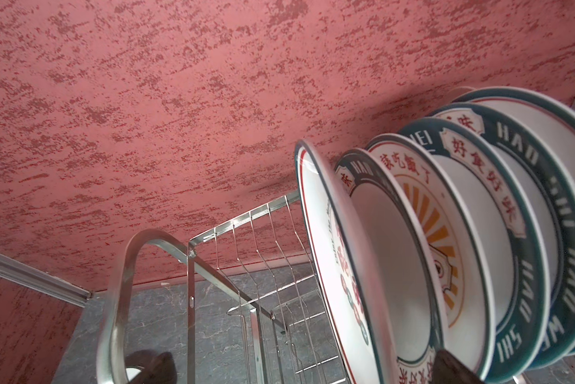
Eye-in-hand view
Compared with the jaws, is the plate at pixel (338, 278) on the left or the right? Compared with the jaws, the plate at pixel (338, 278) is off to the right.
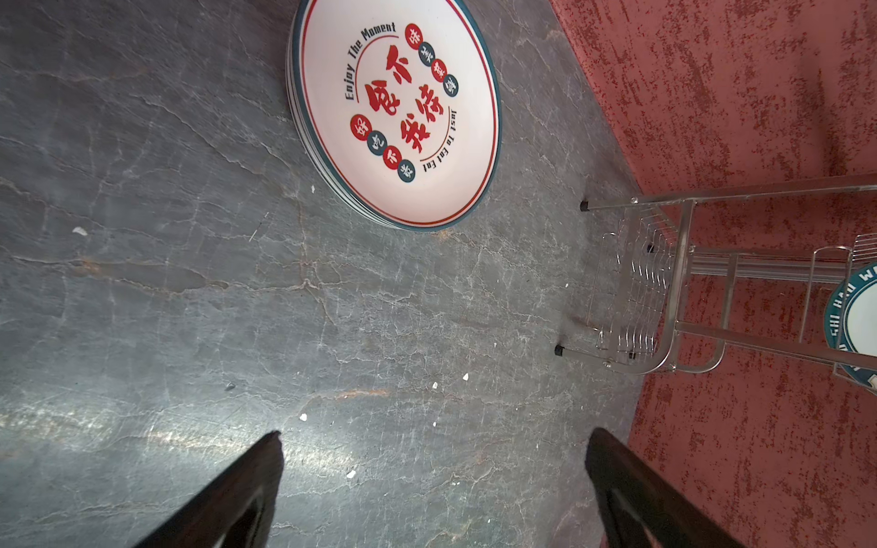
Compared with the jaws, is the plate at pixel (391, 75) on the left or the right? Compared with the jaws, the plate at pixel (391, 75) is off to the left.
